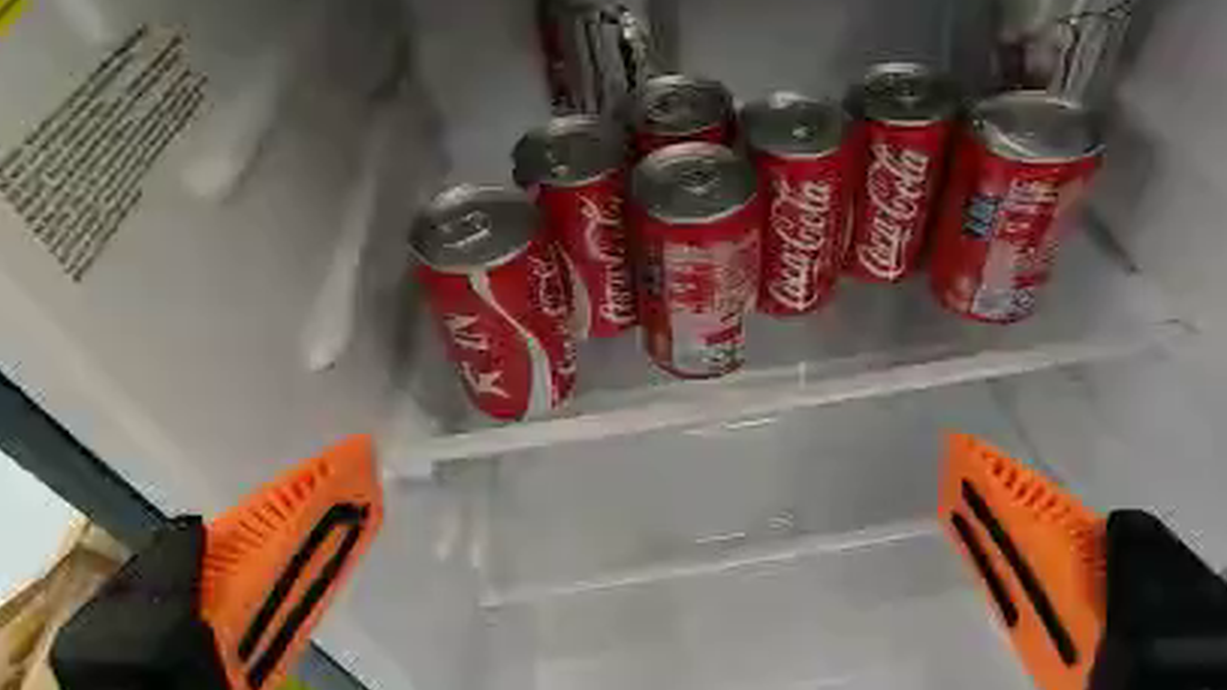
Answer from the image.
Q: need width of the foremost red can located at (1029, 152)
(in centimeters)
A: 5.2 centimeters or so.
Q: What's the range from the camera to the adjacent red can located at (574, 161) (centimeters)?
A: It's roughly 32.0 centimeters from the lens.
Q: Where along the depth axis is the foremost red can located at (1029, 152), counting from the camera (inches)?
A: I'd estimate 11.8 inches.
